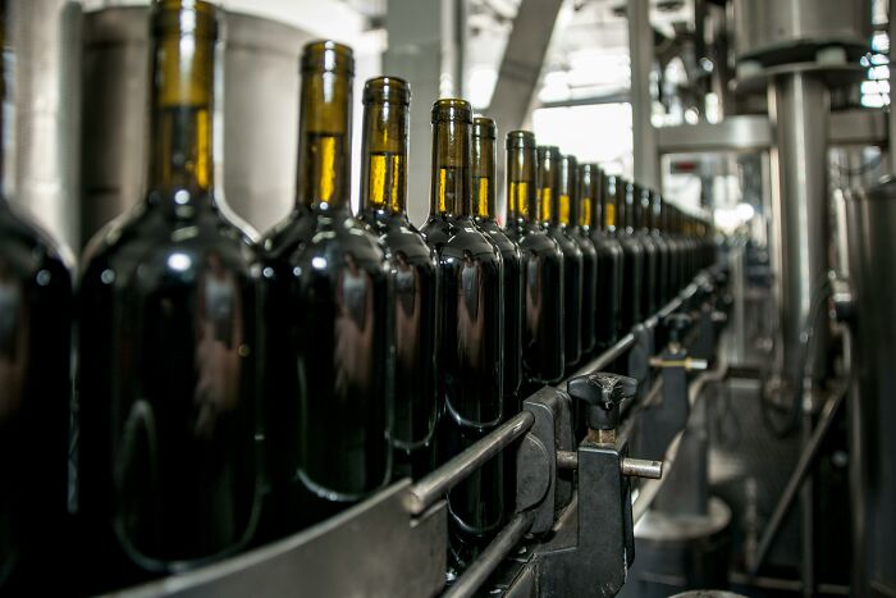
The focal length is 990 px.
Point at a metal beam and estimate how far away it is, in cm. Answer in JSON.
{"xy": [763, 133], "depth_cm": 249.5}
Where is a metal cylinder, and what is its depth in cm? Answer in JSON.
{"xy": [799, 214], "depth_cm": 240.5}
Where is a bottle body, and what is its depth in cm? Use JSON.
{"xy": [168, 389], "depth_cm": 45.4}
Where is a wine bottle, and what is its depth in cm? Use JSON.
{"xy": [325, 318], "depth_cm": 53.0}
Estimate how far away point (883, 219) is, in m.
1.85
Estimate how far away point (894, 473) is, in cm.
186.9
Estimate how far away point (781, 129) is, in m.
2.40
